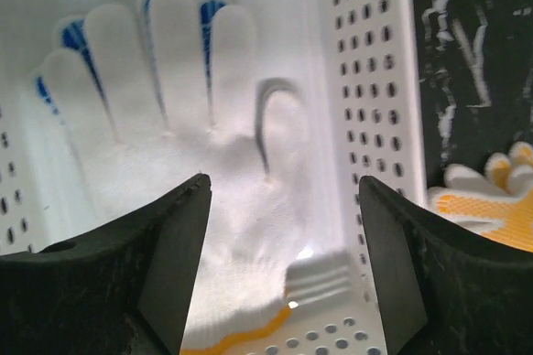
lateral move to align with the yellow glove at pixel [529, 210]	right: 8.3 in
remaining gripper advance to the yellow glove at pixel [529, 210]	2.7 in
